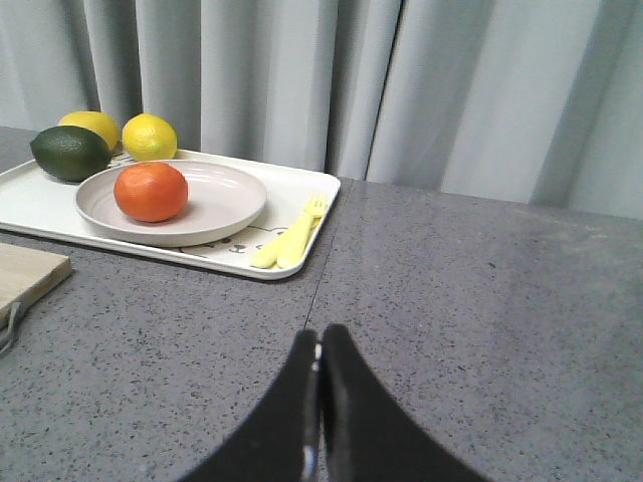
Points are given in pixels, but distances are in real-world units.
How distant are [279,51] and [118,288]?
1.286 ft

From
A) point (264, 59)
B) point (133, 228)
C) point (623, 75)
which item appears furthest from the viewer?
point (264, 59)

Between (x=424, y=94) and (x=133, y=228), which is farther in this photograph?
(x=424, y=94)

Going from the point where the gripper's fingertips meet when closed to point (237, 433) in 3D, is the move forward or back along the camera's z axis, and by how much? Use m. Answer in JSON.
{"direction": "back", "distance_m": 0.044}

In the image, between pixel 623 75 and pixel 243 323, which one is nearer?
pixel 243 323

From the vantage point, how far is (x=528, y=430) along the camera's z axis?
316 mm

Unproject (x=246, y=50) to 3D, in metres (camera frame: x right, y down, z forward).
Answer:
(-0.108, -0.249, 0.684)

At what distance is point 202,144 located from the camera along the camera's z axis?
74.6 cm

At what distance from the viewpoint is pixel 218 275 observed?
0.454 metres

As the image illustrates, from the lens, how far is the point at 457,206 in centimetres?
64.5

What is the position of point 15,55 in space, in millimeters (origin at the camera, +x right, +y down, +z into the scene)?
(-443, -251, 710)

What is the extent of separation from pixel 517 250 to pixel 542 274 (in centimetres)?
5.0

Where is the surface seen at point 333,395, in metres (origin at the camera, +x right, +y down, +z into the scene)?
(0.001, 0.029, 0.086)

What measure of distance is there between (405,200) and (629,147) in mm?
283

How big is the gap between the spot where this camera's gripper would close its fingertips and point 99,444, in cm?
23.1

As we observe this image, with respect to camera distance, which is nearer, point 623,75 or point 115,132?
point 623,75

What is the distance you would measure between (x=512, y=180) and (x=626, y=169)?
0.444 ft

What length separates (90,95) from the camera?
752mm

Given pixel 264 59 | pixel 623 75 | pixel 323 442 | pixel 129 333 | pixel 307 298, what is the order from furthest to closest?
pixel 264 59 > pixel 623 75 > pixel 307 298 > pixel 129 333 > pixel 323 442

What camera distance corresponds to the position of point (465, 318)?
0.421 metres

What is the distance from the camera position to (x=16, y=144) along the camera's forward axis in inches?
29.70

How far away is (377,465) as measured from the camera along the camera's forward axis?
0.063 m

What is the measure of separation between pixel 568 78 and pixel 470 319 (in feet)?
1.132

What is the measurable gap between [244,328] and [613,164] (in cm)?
52.5

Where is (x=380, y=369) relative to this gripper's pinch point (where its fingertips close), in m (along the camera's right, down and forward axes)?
(0.039, 0.069, 0.240)

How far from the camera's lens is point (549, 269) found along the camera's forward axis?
509 mm

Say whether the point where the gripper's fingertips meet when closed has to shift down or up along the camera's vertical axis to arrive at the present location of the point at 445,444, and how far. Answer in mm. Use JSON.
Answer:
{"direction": "down", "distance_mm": 99}
